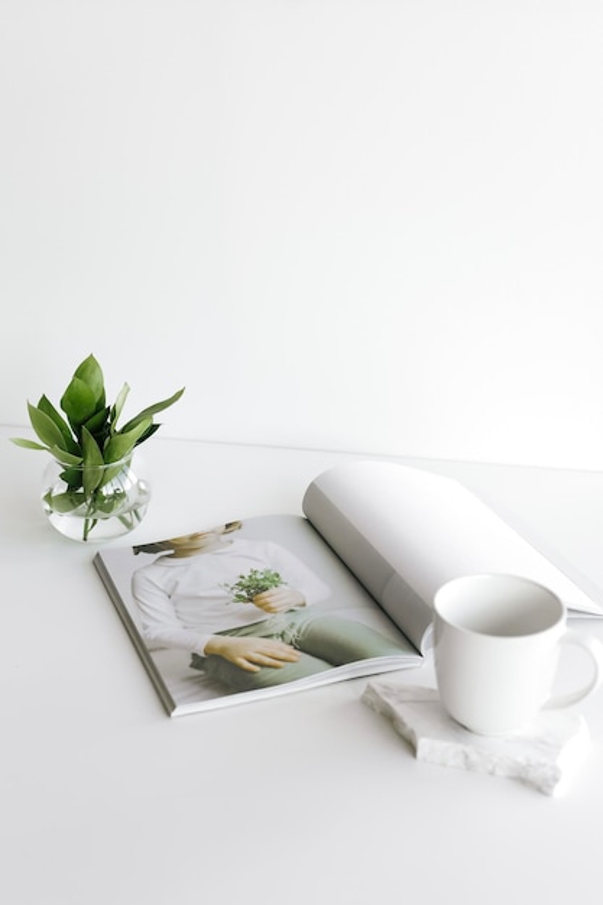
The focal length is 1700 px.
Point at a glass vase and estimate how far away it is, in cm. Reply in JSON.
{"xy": [96, 499], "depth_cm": 150.8}
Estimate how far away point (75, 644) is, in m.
1.364
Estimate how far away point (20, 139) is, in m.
1.681
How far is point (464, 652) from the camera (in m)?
1.201
